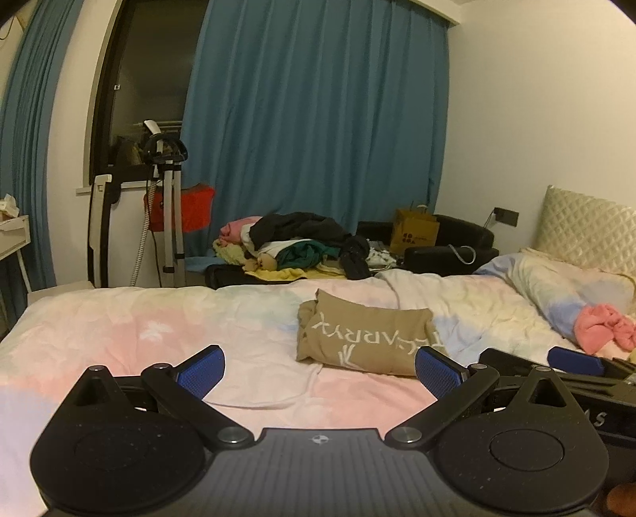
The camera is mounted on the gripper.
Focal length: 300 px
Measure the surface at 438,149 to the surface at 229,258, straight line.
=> 5 ft
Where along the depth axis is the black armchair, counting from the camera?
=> 6 ft
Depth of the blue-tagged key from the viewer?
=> Not in the image
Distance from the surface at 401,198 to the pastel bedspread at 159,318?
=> 6 ft
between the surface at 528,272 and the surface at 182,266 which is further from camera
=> The surface at 182,266
